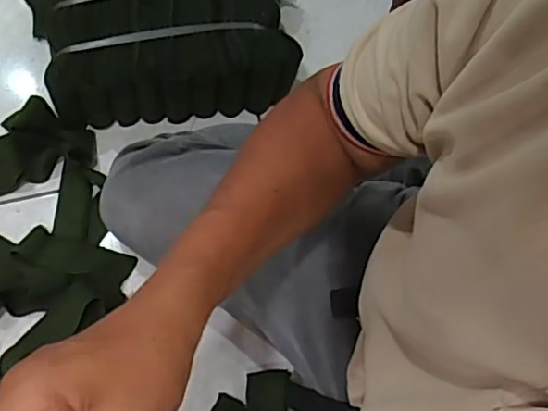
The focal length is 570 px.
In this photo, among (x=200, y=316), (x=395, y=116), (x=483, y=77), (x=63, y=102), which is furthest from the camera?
(x=63, y=102)

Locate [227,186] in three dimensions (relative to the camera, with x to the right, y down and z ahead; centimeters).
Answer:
(-3.0, -1.2, 35.9)

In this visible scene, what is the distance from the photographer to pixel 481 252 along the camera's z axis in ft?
0.833

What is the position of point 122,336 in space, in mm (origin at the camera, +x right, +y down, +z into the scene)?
(-68, 59, 256)

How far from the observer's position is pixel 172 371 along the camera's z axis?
0.851 ft

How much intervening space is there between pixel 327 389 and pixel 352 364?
0.151 feet

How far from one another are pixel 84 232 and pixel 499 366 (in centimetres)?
54.5

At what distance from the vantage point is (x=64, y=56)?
68.7cm

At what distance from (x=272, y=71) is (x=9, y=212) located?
378 millimetres

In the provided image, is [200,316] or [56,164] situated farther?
[56,164]

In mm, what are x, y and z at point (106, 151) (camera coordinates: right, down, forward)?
(-223, -72, 745)

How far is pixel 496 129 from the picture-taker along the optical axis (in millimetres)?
251

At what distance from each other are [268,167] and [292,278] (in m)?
0.179

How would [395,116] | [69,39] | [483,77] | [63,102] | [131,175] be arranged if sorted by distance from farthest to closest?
[69,39] → [63,102] → [131,175] → [395,116] → [483,77]

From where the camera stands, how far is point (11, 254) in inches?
26.33

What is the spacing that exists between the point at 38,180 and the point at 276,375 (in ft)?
1.256

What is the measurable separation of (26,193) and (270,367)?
37.5cm

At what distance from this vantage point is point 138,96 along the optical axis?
71.5 centimetres

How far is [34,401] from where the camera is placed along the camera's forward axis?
226mm

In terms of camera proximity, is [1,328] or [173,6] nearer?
[1,328]

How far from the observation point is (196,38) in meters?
0.711

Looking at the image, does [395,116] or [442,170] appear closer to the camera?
[442,170]

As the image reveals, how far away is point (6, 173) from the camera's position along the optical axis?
27.89 inches
